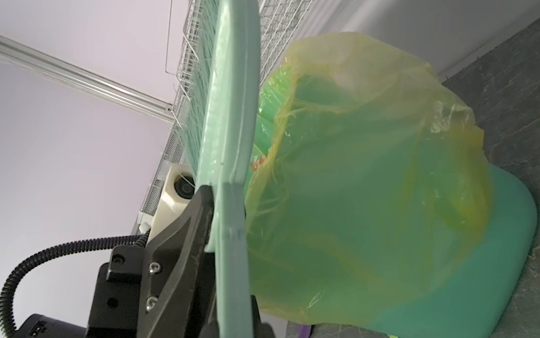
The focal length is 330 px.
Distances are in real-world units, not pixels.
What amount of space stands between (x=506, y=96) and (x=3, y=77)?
1004mm

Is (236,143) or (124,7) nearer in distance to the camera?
(236,143)

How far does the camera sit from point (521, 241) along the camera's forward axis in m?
0.324

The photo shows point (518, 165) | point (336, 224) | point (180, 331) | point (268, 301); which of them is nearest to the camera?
point (180, 331)

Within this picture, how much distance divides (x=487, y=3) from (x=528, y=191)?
9.02 inches

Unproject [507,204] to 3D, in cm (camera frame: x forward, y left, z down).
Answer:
(31.7, -20.7, 2.9)

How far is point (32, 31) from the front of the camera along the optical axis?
0.714m

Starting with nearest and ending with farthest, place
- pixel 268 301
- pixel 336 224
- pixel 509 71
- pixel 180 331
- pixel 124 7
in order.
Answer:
pixel 180 331 < pixel 336 224 < pixel 268 301 < pixel 509 71 < pixel 124 7

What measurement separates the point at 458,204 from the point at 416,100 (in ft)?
0.283

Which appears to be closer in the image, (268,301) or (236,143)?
(236,143)

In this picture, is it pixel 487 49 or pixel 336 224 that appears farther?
pixel 487 49

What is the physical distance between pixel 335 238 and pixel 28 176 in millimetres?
774

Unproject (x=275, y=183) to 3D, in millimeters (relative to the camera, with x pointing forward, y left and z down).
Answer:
(241, -3, 10)

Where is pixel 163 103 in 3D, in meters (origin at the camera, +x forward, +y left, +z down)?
(0.849, 0.288, -0.164)

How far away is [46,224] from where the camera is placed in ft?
2.326

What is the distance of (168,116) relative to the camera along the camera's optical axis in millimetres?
845

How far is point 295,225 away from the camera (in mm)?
243

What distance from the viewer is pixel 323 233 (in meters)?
0.246

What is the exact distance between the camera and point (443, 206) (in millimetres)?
272

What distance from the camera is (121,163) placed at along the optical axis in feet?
2.598

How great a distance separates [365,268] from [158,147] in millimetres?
690

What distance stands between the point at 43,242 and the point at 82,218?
0.302ft

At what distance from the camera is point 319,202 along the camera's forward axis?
0.787 feet
